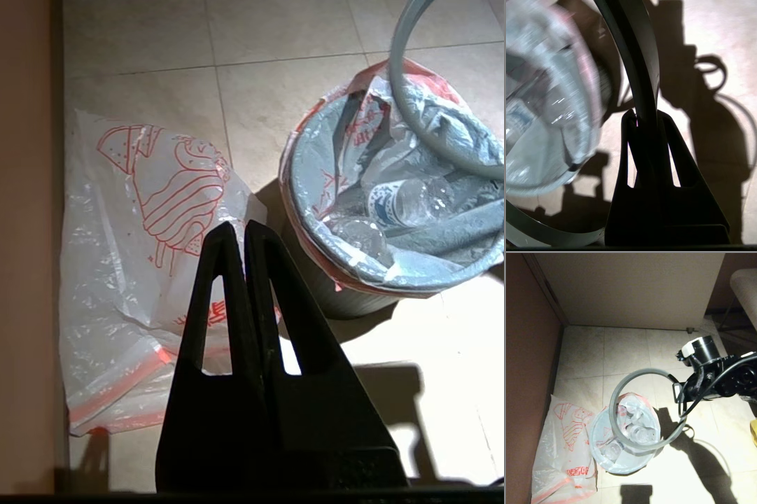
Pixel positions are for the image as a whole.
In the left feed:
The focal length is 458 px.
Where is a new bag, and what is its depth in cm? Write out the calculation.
Pixel: (129, 280)
Opposite edges: (150, 425), (163, 127)
Size in the image = √((163 − 150)² + (425 − 127)²) = 298 px
Physical size ≈ 41.9 cm
Depth = focal length × physical size / size in the image = 458 × 41.9 / 298 = 64.4 cm
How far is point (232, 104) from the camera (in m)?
0.89
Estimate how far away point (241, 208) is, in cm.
58.3
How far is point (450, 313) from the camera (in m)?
0.74
